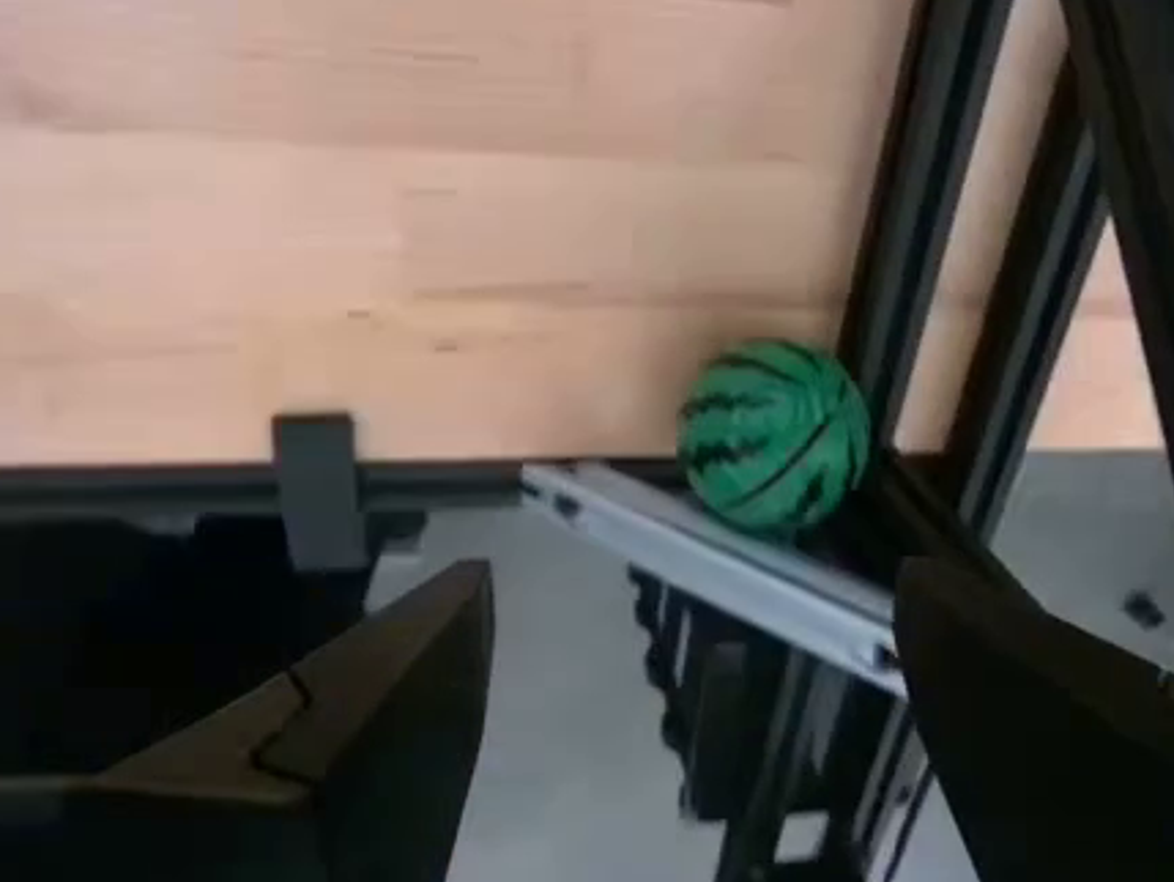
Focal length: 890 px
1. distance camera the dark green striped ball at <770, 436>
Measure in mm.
It's roughly 263 millimetres from the lens.
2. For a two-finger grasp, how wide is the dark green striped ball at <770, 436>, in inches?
My estimate is 2.3 inches.
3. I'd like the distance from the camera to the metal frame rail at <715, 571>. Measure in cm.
It's about 28.1 centimetres away.
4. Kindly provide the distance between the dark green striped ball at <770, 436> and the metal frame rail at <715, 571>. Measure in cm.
About 4.8 centimetres, straight-line.
